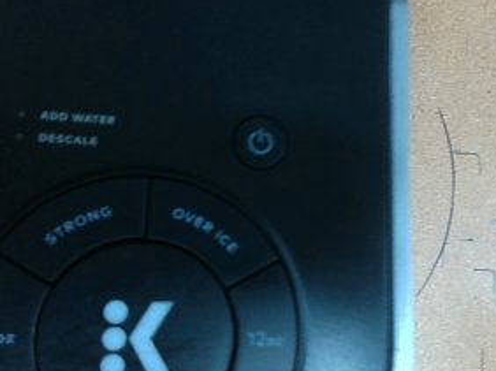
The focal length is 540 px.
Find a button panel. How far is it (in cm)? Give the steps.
Location: (194, 196)
Edge pixels: (149, 195), (263, 266)
Apparent size = √((263 − 149)² + (266 − 195)²) = 134 px
Real size ≈ 2.8 cm
Distance from the camera = focal length × real size / apparent size = 540 × 2.8 / 134 = 11.3 cm
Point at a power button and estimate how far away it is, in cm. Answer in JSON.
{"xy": [261, 143], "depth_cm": 12.0}
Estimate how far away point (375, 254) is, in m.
0.12
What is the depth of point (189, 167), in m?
0.12
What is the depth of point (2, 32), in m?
0.11
